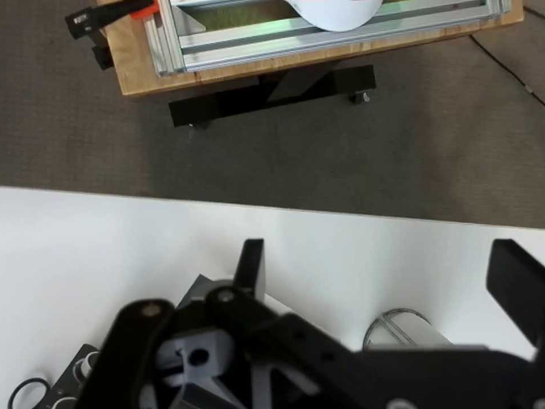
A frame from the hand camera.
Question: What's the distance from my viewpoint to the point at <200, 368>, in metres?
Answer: About 0.116 metres

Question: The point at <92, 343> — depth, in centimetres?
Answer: About 61.5 centimetres

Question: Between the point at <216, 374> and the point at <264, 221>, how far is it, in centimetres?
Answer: About 50.7 centimetres

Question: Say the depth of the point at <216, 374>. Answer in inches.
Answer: About 4.6 inches

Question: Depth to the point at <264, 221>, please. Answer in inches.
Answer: About 24.5 inches

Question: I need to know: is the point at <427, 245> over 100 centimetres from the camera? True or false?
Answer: False

